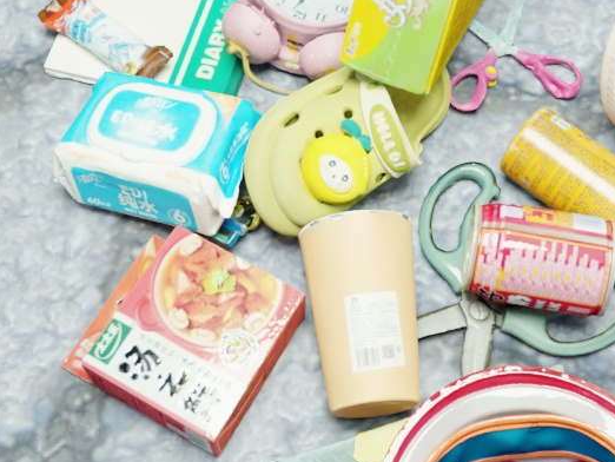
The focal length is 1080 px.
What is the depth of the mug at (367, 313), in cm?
71.2
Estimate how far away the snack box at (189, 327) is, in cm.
71.7
